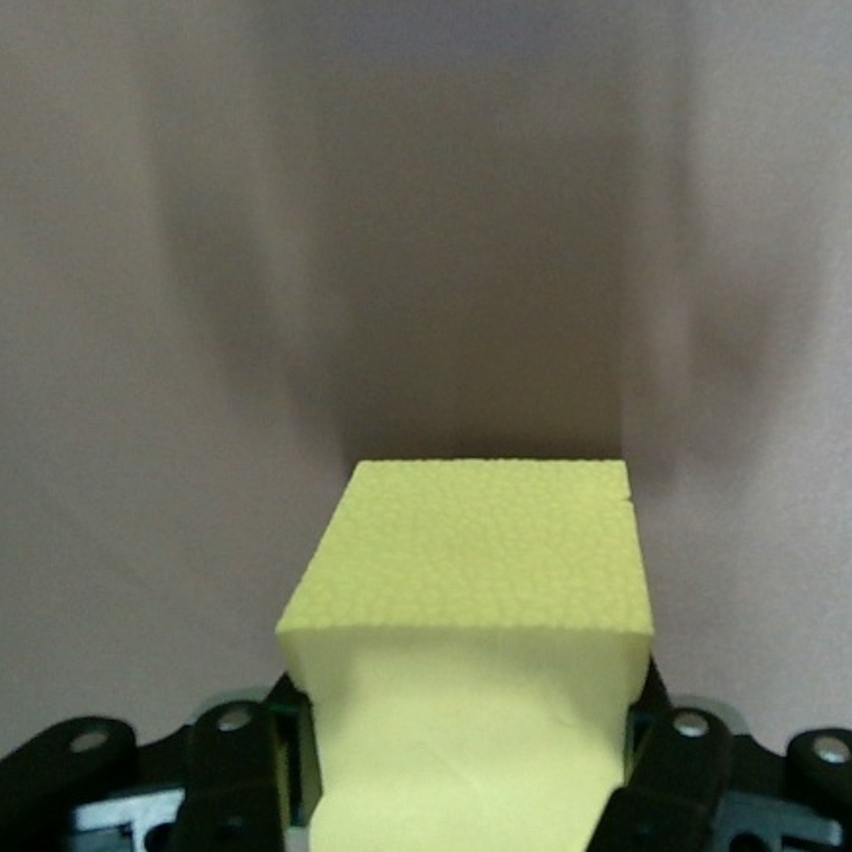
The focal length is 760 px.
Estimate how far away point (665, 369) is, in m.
0.162
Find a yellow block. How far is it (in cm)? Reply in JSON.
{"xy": [466, 628], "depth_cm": 11.6}
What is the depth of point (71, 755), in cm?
10.2
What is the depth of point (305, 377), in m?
0.188
